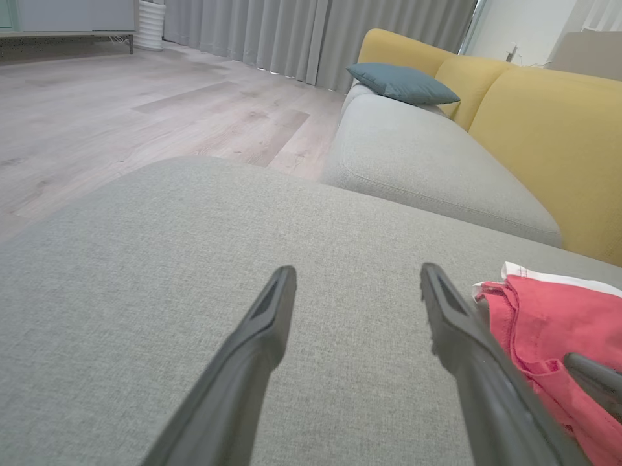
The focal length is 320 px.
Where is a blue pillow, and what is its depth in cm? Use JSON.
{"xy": [400, 83], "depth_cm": 159.3}
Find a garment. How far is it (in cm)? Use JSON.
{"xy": [559, 314], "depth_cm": 23.0}
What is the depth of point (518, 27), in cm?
205.5
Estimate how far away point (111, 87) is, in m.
1.65
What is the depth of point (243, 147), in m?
1.47
